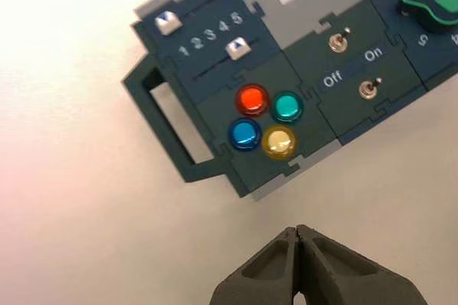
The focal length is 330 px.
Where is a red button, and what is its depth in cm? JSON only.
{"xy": [252, 98], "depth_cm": 30.4}
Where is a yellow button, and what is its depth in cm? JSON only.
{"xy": [278, 139], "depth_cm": 30.5}
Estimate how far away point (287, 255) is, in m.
0.104
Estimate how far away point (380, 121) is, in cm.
31.5
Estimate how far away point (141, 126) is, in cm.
39.8
